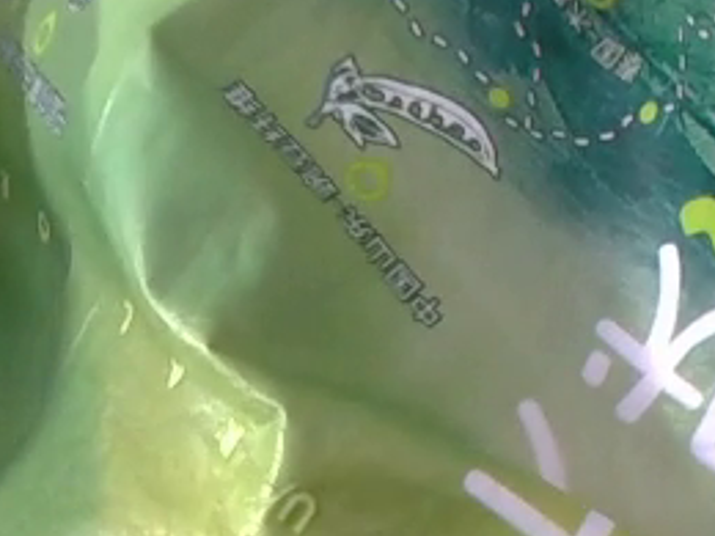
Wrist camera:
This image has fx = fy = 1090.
* **measured distance the surface at <562, 133> to the surface at <477, 193>:** 1.3 cm
* **measured distance the surface at <705, 523> to the surface at <653, 169>:** 4.0 cm
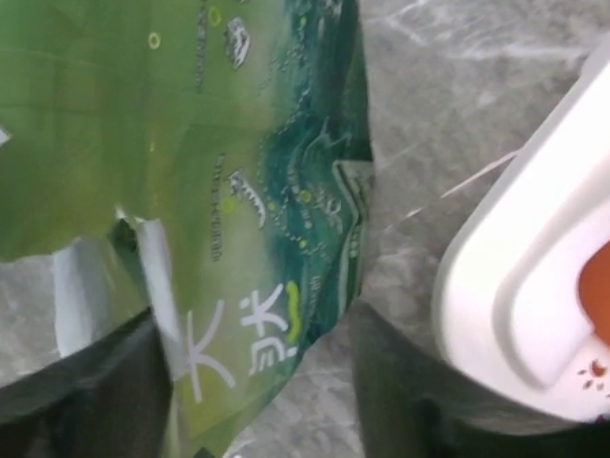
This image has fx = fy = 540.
* **measured distance the surface at <489, 93> to the surface at <447, 389>:** 28.3 cm
* **measured distance the surface at <366, 6> to the surface at <372, 44>:** 2.3 cm
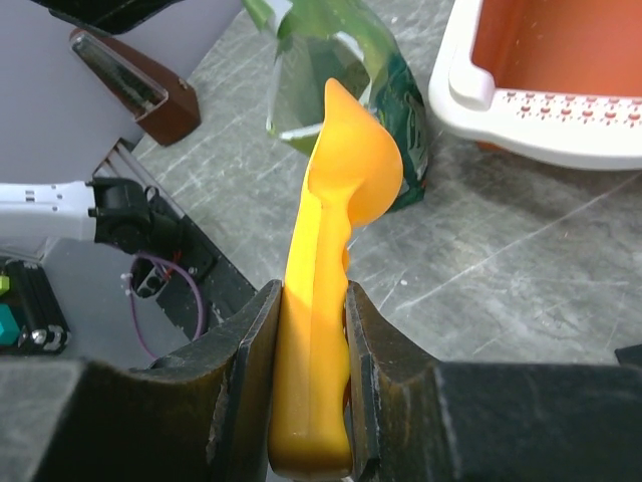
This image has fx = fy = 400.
* **measured distance the surface at <592, 342> to the surface at <51, 298>:** 81.8 cm
* **measured distance the surface at <625, 200> to the surface at <114, 23>:** 47.7 cm
